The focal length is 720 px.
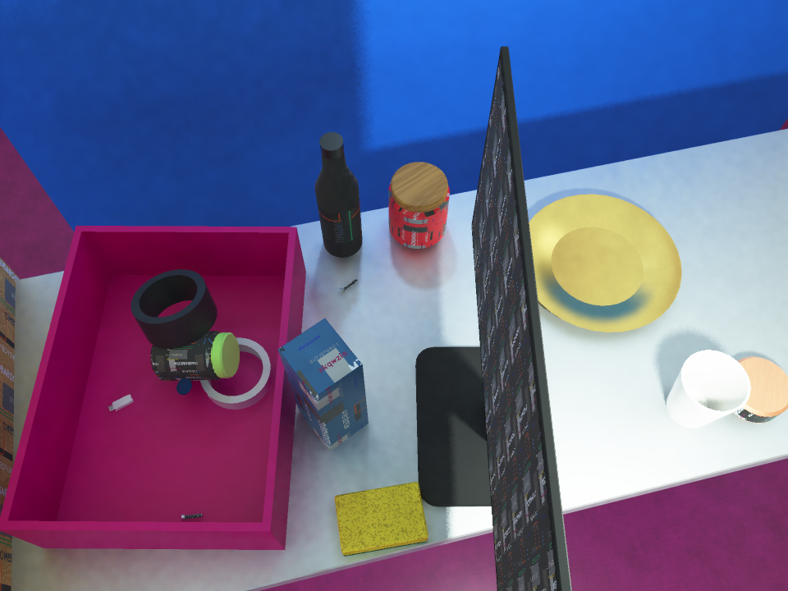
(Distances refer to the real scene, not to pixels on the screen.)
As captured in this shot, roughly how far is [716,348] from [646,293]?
12.2 cm

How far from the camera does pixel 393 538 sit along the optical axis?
0.87 metres

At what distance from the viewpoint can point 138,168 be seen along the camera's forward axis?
1362 mm

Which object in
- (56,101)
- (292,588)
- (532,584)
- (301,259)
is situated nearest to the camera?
(532,584)

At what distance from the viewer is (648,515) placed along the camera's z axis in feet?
5.57

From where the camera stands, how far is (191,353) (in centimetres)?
92.4

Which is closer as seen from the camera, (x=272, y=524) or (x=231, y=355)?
(x=272, y=524)

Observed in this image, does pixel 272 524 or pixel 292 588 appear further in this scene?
pixel 292 588

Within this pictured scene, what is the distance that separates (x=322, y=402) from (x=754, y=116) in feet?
4.56

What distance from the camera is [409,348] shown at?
102.7 centimetres

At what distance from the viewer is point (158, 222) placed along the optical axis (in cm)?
151.3

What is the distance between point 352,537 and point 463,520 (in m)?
0.14

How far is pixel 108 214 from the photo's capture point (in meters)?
1.46

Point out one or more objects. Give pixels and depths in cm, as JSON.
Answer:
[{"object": "monitor", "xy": [505, 382], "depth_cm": 72.3}, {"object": "plug", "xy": [121, 403], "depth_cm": 97.8}]

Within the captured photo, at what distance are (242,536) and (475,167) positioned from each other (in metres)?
1.03

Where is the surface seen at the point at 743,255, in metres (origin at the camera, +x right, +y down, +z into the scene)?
(0.531, -0.060, 1.100)

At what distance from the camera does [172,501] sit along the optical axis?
3.027 feet

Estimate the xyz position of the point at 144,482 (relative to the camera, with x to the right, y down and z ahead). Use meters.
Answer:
(-0.323, 0.241, 0.934)
